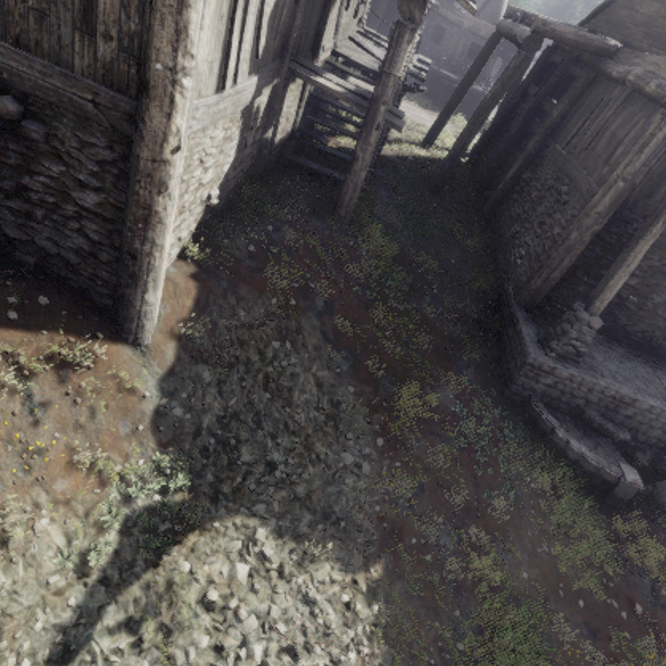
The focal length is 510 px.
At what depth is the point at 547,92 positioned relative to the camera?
15.2m

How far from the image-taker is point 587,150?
38.9 ft

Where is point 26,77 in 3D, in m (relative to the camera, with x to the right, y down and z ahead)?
(-3.31, -2.81, 5.67)

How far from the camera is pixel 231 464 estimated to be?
8.03 m

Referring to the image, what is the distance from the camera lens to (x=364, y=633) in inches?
285

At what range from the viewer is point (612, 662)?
8.15 meters

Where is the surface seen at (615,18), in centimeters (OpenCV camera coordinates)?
(821, -913, 1324)

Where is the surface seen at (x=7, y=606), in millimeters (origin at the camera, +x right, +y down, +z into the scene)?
(-3137, 2628, 5592)

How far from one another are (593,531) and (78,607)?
8149mm

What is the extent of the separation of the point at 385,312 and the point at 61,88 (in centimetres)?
730

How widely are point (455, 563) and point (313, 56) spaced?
36.3ft

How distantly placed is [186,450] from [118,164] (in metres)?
4.02

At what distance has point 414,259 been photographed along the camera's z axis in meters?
13.0

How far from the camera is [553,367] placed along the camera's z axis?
410 inches

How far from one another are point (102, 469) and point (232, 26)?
5.92m

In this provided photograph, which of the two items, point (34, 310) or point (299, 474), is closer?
point (34, 310)

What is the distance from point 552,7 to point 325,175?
2260 inches

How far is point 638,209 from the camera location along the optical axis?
10.6 meters

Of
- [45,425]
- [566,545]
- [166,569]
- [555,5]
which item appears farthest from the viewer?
[555,5]

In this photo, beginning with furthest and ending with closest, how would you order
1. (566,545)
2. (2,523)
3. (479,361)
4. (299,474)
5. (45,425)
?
(479,361), (566,545), (299,474), (45,425), (2,523)

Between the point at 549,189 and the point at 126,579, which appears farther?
the point at 549,189

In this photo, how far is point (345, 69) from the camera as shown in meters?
13.6

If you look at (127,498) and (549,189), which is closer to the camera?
(127,498)
